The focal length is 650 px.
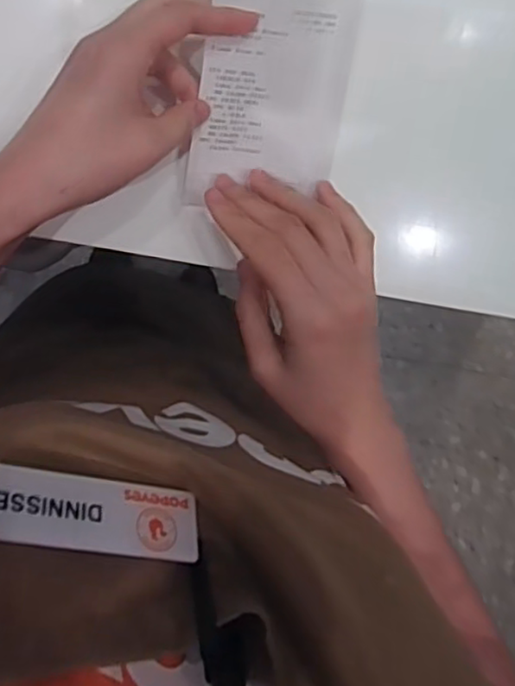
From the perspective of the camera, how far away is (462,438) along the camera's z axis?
153.2cm

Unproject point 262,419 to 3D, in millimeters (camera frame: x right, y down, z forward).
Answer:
(1, 40, 368)

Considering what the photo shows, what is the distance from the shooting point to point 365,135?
1.386 ft

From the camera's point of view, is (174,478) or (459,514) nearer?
(174,478)

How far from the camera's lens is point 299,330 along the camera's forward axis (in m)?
0.31

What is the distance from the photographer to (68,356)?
477mm

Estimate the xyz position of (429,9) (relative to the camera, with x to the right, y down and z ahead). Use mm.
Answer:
(107, -207, 388)

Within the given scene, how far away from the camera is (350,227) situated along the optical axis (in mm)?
342

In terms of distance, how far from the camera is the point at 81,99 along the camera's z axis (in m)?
0.27

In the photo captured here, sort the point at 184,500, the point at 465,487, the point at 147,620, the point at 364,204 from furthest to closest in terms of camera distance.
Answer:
the point at 465,487
the point at 364,204
the point at 184,500
the point at 147,620

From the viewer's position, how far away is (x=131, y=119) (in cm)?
27.8

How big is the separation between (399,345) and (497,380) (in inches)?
10.44

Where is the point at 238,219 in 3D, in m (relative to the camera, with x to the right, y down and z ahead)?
(-0.010, -0.062, 0.314)

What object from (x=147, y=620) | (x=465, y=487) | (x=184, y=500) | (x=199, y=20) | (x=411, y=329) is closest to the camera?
(x=147, y=620)

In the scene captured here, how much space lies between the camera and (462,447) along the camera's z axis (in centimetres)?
153.7

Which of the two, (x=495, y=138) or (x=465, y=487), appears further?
(x=465, y=487)

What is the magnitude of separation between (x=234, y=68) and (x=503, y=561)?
1531mm

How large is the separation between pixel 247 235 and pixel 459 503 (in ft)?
4.49

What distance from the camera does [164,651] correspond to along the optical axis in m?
0.23

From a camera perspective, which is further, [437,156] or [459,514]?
[459,514]

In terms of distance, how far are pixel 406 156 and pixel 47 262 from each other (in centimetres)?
29.0

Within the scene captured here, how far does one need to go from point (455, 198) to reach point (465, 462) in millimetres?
1217

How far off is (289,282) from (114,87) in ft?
0.40
